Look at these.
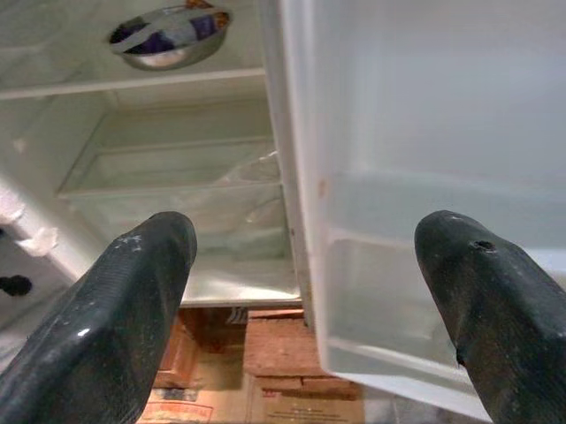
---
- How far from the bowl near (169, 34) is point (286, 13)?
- Approximately 33.8 centimeters.
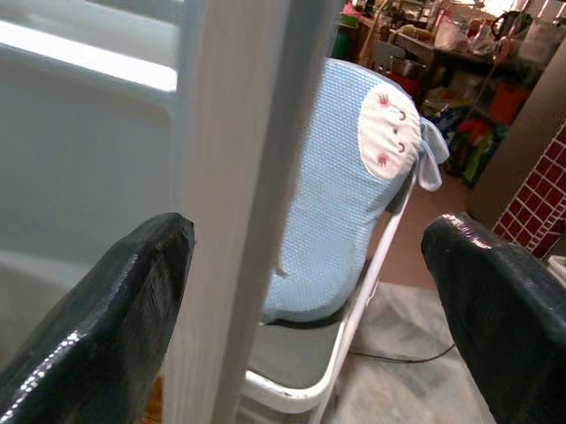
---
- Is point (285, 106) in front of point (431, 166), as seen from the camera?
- yes
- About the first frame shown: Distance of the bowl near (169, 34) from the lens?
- 44.5 centimeters, roughly.
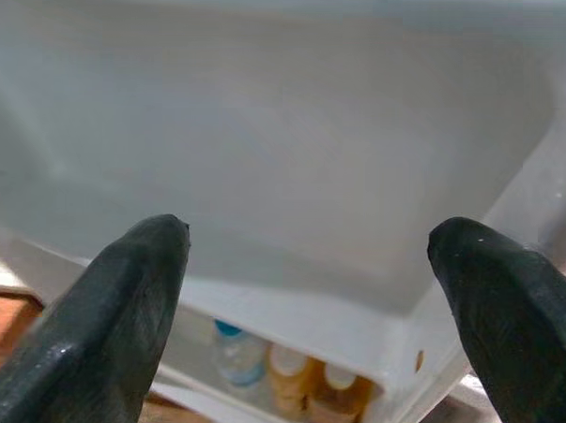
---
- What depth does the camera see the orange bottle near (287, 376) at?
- The camera is 40.6 centimeters from the orange bottle near (287, 376).
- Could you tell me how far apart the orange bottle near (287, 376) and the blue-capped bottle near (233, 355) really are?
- About 6.3 centimeters, straight-line.
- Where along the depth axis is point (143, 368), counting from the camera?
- Looks like 7.1 centimeters.
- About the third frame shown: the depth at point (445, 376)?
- 13.8 centimeters.
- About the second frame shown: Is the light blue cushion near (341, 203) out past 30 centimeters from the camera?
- yes
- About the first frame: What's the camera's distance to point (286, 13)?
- Around 16.7 centimeters.
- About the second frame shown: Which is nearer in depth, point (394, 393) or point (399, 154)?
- Going with point (399, 154).
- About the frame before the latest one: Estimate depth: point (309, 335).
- 62.2 centimeters, roughly.
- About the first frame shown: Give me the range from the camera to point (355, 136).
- Somewhere near 29.6 centimeters.
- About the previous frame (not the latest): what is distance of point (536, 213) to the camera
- The camera is 109.6 centimeters from point (536, 213).
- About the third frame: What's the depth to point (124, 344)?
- I'd estimate 6.3 centimeters.
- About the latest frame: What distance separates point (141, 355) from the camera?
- Roughly 7.0 centimeters.
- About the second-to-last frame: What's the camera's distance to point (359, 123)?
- Maybe 62.4 centimeters.
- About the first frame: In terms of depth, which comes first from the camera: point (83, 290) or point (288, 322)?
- Point (83, 290) is the nearer one.
